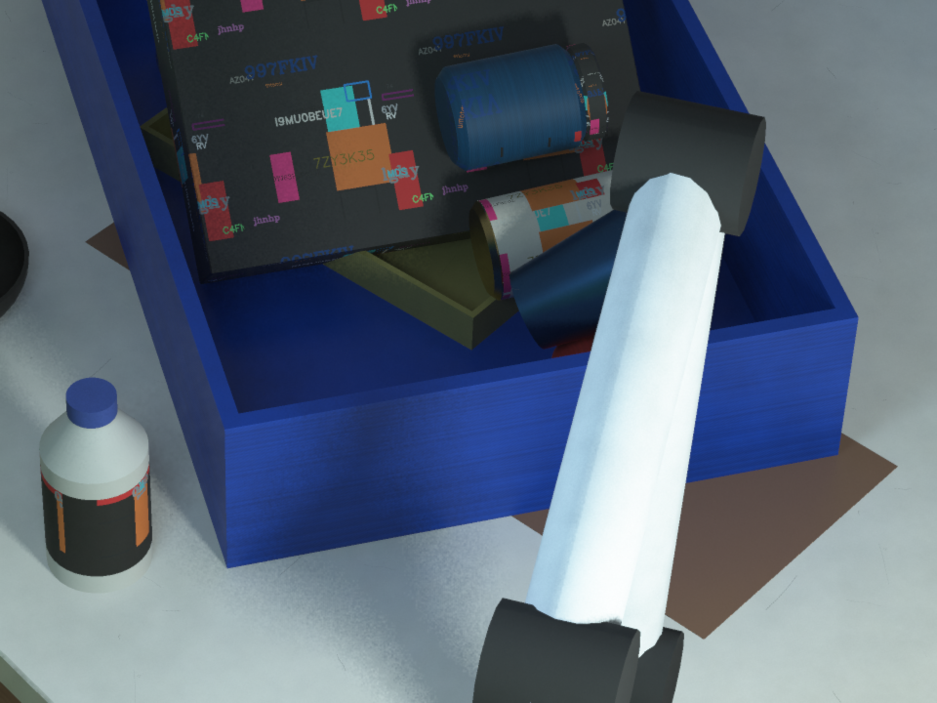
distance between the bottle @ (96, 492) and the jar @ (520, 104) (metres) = 0.4
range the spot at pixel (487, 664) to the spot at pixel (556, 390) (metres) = 0.5
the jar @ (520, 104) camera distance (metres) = 2.3
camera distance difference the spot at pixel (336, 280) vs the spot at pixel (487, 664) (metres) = 0.7
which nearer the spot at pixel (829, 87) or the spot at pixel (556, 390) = spot at pixel (556, 390)
